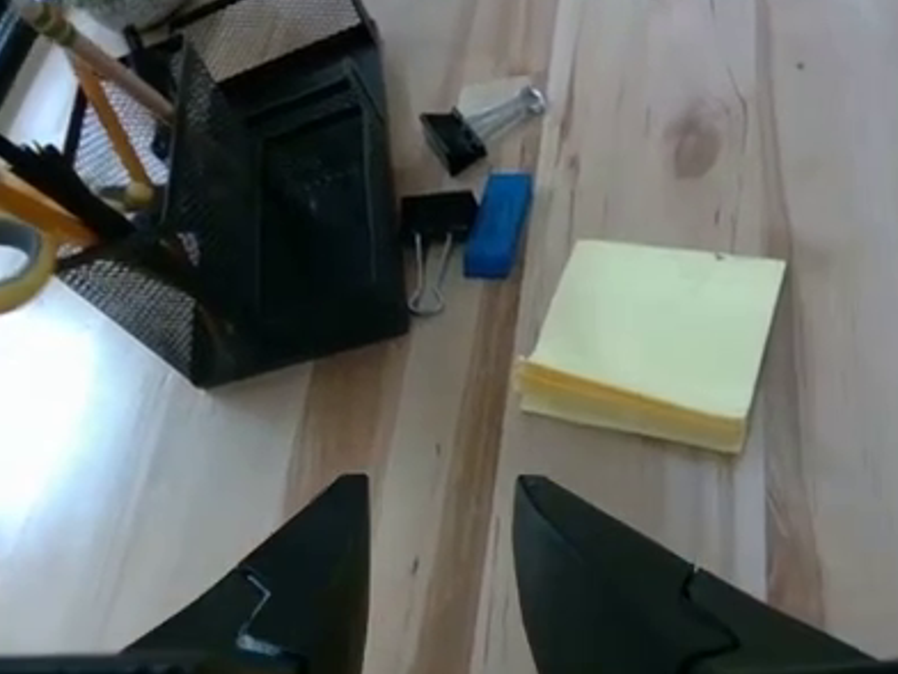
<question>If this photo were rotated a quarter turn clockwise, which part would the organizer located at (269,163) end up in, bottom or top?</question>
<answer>top</answer>
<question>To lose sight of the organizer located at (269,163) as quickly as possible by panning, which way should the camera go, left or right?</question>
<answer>right</answer>
